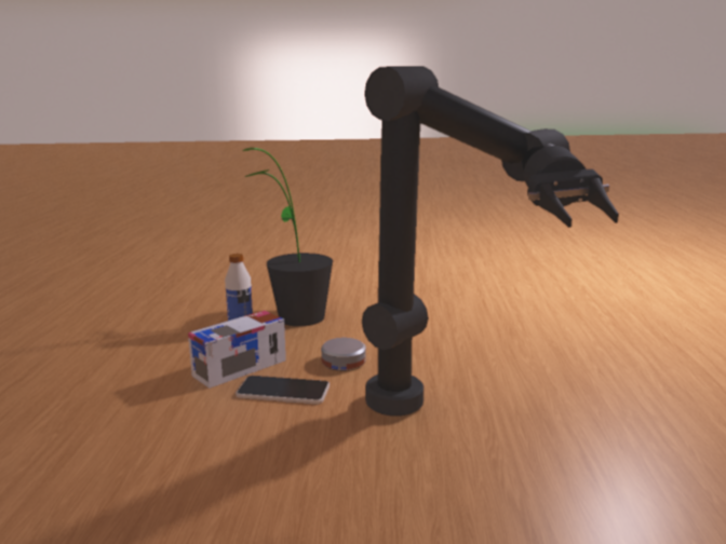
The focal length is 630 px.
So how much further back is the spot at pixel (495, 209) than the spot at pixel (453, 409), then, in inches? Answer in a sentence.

In this image, the spot at pixel (495, 209) is behind the spot at pixel (453, 409) by roughly 59.5 inches.

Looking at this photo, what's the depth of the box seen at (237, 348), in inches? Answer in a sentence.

In this image, the depth of the box seen at (237, 348) is roughly 44.3 inches.

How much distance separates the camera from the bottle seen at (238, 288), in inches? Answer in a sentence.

The camera sees the bottle seen at (238, 288) at a depth of 51.3 inches.

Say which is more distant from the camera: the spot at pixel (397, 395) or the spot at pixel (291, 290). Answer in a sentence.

When the spot at pixel (397, 395) and the spot at pixel (291, 290) are compared by camera distance, the farther is the spot at pixel (291, 290).

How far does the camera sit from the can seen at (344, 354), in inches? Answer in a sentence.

The can seen at (344, 354) has a depth from the camera of 45.6 inches.

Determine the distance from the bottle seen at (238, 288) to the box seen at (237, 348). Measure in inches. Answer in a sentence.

A string stretched from the bottle seen at (238, 288) to the box seen at (237, 348) would measure 8.1 inches.

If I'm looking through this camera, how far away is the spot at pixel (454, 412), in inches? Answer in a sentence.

The spot at pixel (454, 412) appears at a camera distance of 40.3 inches.

